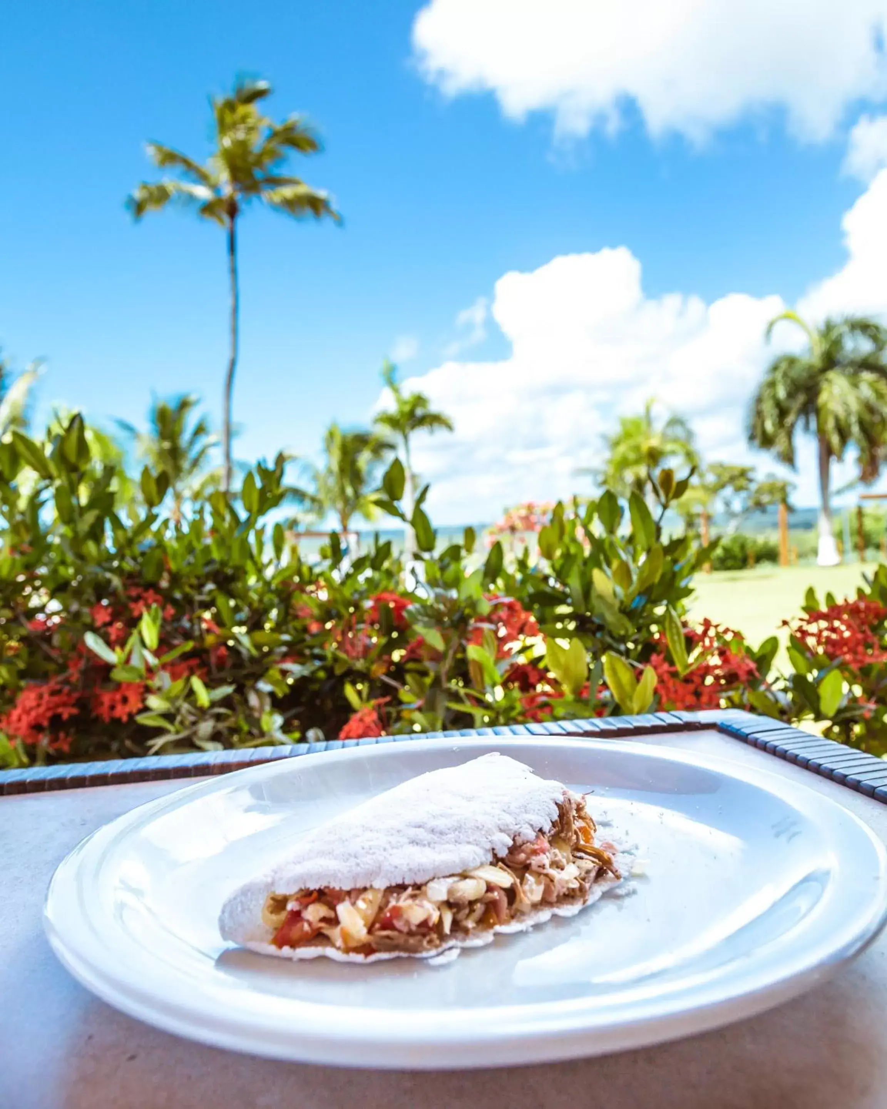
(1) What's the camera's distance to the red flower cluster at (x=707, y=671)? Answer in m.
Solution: Approximately 1.41m.
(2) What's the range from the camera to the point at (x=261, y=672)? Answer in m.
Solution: Its depth is about 1.49m.
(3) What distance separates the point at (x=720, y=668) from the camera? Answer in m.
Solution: Maybe 1.41m.
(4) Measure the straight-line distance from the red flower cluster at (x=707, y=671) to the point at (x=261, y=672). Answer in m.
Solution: That's roughly 0.58m.
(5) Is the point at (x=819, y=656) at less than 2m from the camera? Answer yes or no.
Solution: yes
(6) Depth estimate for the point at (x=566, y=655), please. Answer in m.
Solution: It's 1.37m away.
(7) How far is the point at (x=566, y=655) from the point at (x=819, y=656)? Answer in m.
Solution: The distance is about 0.33m.
